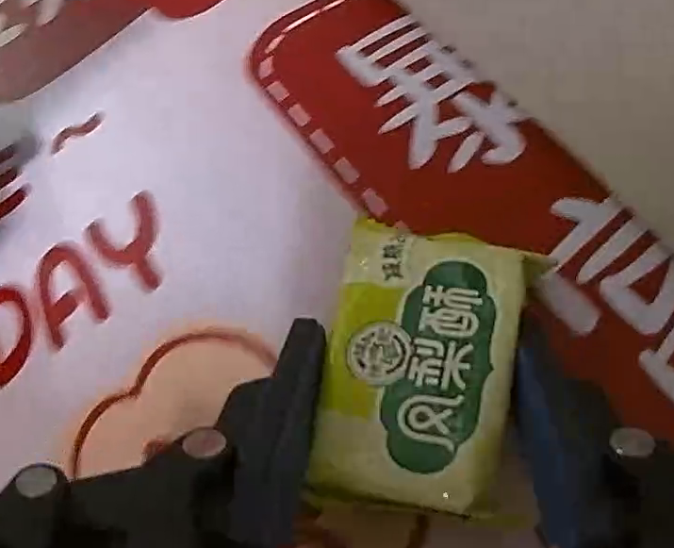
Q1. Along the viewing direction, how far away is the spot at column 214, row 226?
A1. Roughly 15.6 cm.

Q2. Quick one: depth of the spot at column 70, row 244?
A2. Roughly 16.0 cm.

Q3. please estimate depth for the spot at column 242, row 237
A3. Roughly 15.3 cm.

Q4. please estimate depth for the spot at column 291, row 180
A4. Roughly 15.9 cm.

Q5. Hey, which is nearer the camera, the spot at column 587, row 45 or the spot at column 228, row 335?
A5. The spot at column 587, row 45.

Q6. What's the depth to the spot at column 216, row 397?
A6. Roughly 13.4 cm.

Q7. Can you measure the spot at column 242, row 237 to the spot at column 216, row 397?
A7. Roughly 4.4 cm.

